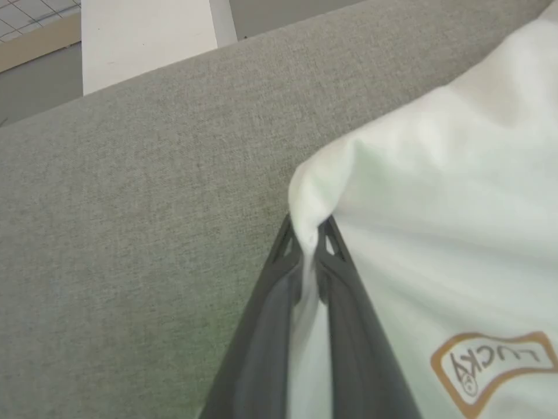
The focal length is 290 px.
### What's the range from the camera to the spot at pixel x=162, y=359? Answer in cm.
12.7 centimetres

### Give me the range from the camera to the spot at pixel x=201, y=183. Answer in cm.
14.2 centimetres

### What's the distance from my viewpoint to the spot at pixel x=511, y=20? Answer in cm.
13.2 centimetres

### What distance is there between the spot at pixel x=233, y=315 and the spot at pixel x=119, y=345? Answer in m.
0.055 metres

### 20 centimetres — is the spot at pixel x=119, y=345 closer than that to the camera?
Yes

